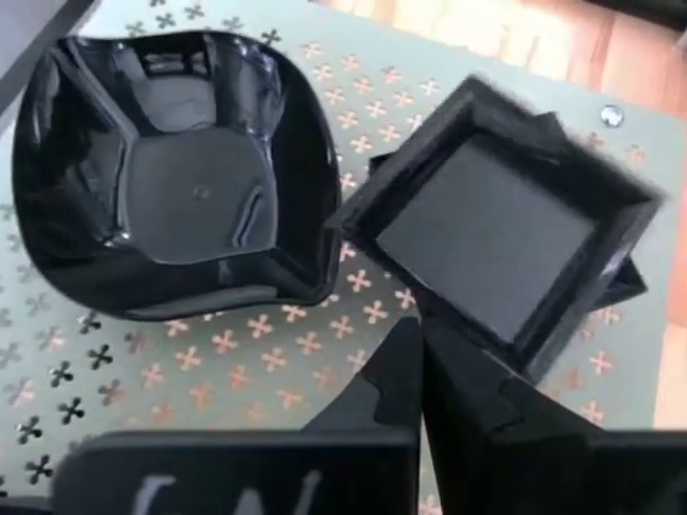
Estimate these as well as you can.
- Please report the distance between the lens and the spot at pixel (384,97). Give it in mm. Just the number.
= 171
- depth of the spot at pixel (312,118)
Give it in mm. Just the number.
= 138
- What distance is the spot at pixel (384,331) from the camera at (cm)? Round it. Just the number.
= 14
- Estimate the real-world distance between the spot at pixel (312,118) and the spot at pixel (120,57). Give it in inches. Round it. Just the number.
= 3
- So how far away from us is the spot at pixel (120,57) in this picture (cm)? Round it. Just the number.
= 15
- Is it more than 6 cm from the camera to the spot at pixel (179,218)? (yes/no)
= Yes
